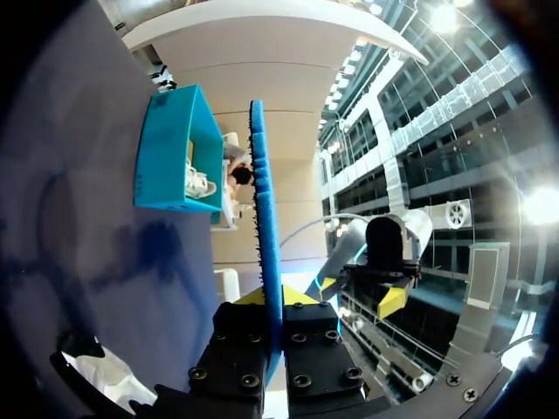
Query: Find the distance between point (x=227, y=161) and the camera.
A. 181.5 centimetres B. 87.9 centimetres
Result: A
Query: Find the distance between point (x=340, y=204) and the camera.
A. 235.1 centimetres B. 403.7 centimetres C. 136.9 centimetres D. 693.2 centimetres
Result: D
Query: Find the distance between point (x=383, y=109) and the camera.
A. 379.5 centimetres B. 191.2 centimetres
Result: A
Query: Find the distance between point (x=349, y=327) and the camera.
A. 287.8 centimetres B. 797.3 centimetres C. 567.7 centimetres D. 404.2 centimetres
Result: C
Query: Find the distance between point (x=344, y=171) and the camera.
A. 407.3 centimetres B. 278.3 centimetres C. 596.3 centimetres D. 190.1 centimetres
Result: C
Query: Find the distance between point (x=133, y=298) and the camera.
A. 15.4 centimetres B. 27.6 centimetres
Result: B
